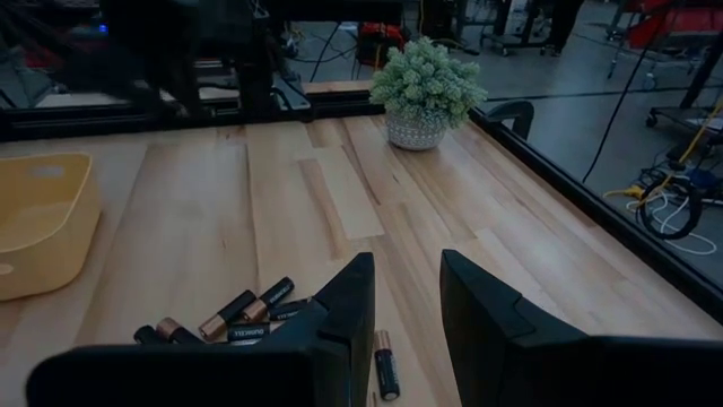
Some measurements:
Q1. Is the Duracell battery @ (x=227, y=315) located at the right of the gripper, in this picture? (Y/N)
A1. N.

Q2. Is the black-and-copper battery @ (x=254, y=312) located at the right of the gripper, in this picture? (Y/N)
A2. N.

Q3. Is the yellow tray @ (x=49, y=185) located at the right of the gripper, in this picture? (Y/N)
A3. N.

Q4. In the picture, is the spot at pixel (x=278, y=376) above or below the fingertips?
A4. Below.

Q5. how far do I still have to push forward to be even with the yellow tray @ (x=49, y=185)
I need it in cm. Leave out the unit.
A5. 27.3

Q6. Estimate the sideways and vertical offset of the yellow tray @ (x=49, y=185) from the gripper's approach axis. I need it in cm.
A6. 34.6 to the left, 6.1 down

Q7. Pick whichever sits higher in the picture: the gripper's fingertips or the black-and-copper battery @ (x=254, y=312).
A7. The gripper's fingertips.

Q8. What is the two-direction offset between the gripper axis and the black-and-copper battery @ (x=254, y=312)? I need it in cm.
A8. 10.0 to the left, 13.0 down

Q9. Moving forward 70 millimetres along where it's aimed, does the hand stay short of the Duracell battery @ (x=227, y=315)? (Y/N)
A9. Y.

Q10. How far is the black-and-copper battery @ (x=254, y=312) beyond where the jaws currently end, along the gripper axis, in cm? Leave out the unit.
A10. 15.2

